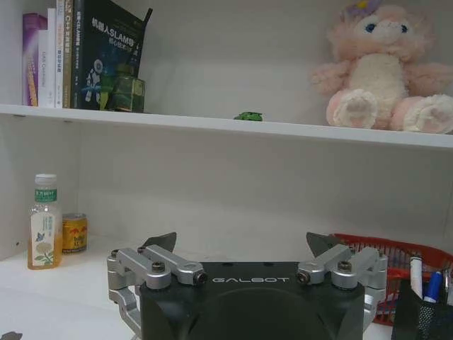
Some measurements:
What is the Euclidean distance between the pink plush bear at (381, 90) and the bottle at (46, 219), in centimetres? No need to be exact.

71

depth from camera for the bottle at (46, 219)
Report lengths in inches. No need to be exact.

23

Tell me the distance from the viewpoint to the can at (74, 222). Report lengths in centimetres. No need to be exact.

67

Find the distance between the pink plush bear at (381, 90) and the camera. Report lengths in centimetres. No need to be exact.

49

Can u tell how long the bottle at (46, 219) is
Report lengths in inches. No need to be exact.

8

